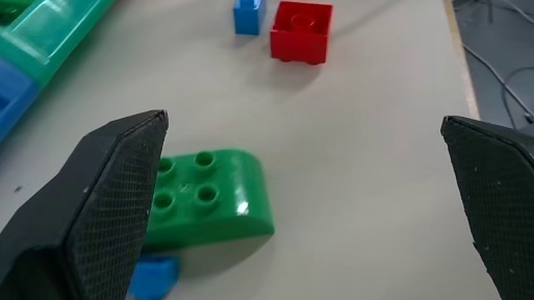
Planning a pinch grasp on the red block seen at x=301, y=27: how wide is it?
around 0.032 meters
